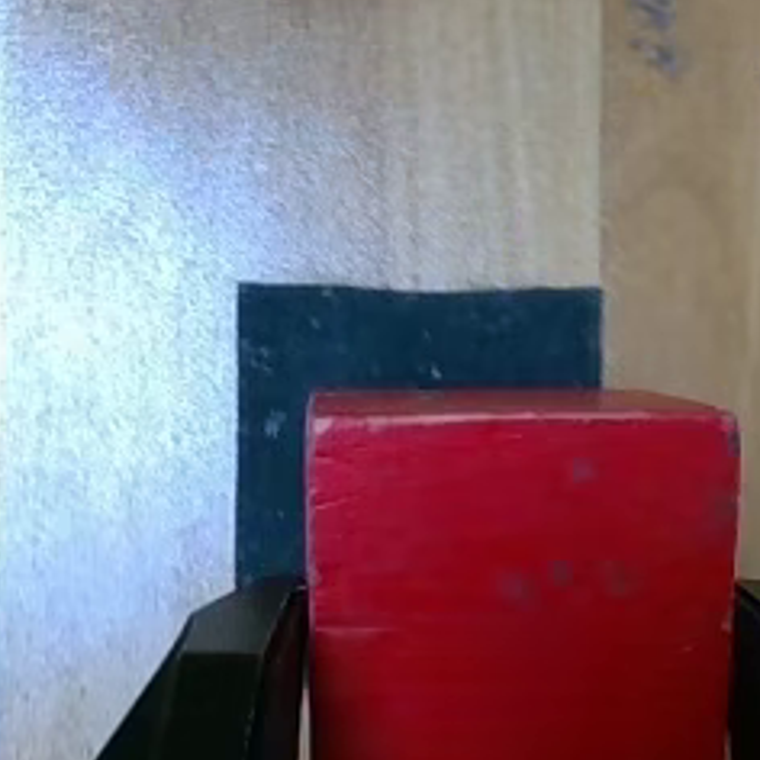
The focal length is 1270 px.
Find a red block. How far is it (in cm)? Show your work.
Pixel: (523, 626)
Edge pixels: (310, 610), (732, 610)
Apparent size = 732 − 310 = 422 px
Actual size ≈ 3.8 cm
Distance from the camera = focal length × actual size / apparent size = 1270 × 3.8 / 422 = 11.4 cm
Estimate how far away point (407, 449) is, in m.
0.111
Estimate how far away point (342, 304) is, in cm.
17.0
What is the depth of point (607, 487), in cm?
11.2
